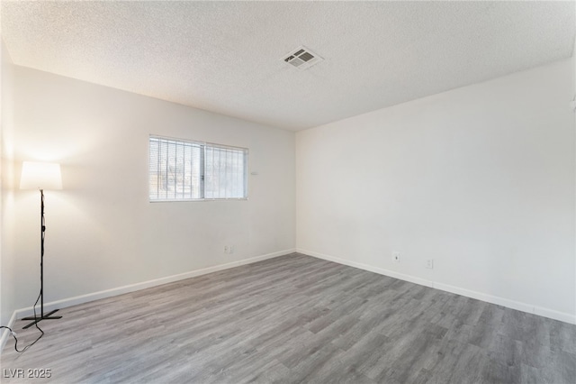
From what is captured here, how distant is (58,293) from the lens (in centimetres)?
271

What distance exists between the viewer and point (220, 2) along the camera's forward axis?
170cm

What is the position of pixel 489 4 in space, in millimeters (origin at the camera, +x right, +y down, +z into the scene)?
(1462, -1363, 1720)

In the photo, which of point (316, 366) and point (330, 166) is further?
point (330, 166)

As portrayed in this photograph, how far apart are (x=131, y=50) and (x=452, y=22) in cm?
283

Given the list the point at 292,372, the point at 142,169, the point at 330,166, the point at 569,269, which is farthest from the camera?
the point at 330,166

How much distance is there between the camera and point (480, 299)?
2893mm

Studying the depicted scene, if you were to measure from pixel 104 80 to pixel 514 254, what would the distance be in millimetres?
5212

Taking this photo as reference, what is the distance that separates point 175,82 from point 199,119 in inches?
37.1

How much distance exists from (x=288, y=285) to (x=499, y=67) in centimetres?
362

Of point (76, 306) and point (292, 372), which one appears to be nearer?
point (292, 372)

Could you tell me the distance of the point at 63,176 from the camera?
2.75m

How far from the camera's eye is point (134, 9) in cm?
175

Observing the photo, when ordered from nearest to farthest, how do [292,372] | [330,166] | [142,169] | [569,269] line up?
[292,372]
[569,269]
[142,169]
[330,166]

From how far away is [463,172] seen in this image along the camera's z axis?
306 cm

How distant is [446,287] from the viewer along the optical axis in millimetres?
3174

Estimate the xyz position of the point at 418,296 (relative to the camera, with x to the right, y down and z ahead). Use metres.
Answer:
(1.67, 1.33, 3.04)

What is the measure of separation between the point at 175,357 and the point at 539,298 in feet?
12.1

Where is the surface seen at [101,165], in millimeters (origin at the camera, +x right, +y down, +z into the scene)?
(-2361, -336, 2992)

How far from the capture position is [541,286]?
8.34 ft

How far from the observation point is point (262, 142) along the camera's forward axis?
4715 mm

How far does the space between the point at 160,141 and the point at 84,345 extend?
8.27 ft

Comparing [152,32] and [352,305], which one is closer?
[152,32]
